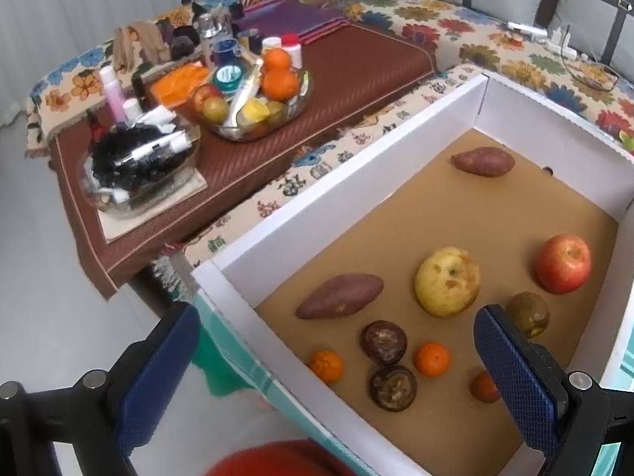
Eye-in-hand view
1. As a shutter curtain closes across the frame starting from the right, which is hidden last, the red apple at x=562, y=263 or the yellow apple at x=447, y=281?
The yellow apple
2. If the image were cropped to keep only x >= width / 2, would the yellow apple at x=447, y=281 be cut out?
No
